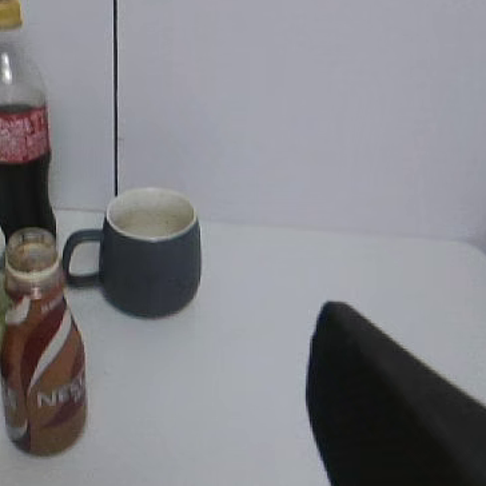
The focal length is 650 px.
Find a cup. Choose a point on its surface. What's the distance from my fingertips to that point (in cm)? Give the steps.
Where the fingertips would meet: pixel (143, 358), depth: about 12.1 cm
Cup: pixel (148, 275), depth: about 52.5 cm
Forward = object depth - fingertip depth = 52.5 - 12.1 = 40.4 cm
Right of the fingertips: about 0.0 cm
Down from the fingertips: about 1.8 cm
Total distance = sqrt(forward^2 + right^2 + down^2) = sqrt(40.4^2 + 0.0^2 + 1.8^2) = 40.4 cm
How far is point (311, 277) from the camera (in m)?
0.606
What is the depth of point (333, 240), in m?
0.655
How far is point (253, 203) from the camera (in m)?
0.665
